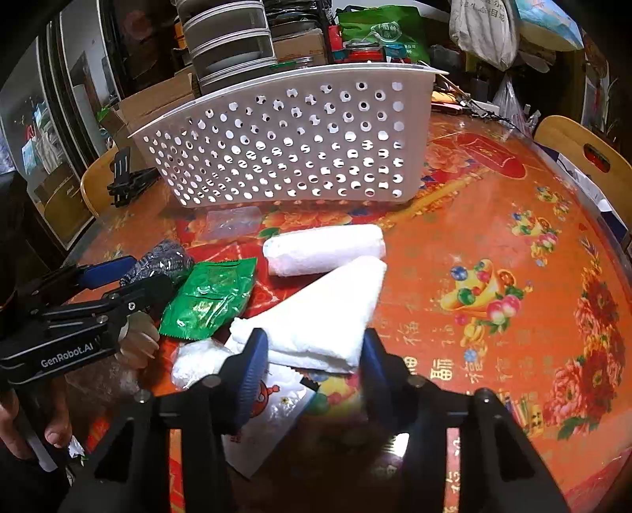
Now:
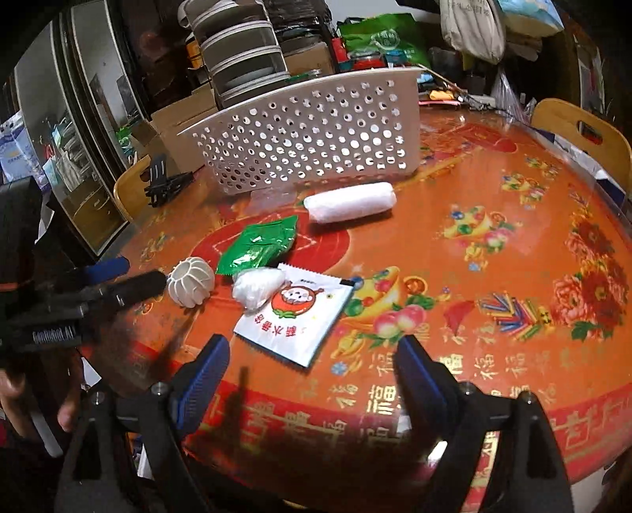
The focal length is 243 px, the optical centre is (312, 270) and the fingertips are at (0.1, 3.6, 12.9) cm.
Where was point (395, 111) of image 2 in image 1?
[398, 124]
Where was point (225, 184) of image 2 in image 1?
[182, 196]
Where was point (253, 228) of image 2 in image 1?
[205, 268]
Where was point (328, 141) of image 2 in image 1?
[304, 155]
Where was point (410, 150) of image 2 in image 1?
[409, 175]
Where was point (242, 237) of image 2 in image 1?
[190, 283]
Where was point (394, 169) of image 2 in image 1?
[386, 197]
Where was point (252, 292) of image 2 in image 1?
[192, 383]
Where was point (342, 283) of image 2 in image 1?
[303, 382]
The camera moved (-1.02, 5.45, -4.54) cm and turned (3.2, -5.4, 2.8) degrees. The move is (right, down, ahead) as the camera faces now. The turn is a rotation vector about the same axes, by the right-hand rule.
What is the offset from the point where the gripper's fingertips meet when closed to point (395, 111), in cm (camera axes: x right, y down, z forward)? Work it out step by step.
Same point in image 1: (398, 124)
Lens distortion: too large to triangulate
Estimated depth ≈ 18.6 cm
Right of the camera ≈ 7.9 cm
Down from the camera ≈ -15.2 cm
Offset = (right, down, depth) − fingertips = (7.9, -15.2, 18.6) − (0.1, 3.6, 12.9) = (7.8, -18.8, 5.7) cm
Would the fingertips close on that exact spot? no
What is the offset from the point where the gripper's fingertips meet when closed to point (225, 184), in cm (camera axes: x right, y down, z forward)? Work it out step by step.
Same point in image 1: (182, 196)
Lens distortion: large, but it mostly cancels out here
With the camera's turn undone = (182, 196) rotated by (-3.2, 5.4, -2.8) degrees = (209, 219)
Disparity in y = 219 − 184 = 35 px
Pixels from centre = 219 − 270 = -51 px
Depth = (focal length × move down − pixels from centre × move ahead) / disparity = (243 × 5.45 − (-51) × (-4.54)) / 35 = (1324.35 − 231.54) / 35 = 1092.81 / 35 = 31.2 cm
Right of the camera ≈ -12.2 cm
Down from the camera ≈ -12.1 cm
Offset = (right, down, depth) − fingertips = (-12.2, -12.1, 31.2) − (0.1, 3.6, 12.9) = (-12.3, -15.7, 18.3) cm
Would the fingertips close on that exact spot? no
